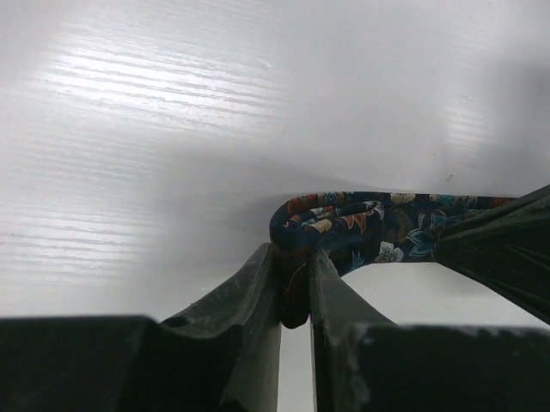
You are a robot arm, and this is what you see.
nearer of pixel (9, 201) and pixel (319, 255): pixel (319, 255)
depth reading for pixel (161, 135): 18.6 cm
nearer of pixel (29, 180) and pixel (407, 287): pixel (29, 180)
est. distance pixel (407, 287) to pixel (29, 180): 21.4 cm
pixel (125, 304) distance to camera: 19.6 cm
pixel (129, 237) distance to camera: 19.1 cm
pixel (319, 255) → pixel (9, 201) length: 14.5 cm
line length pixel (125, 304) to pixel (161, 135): 8.8 cm
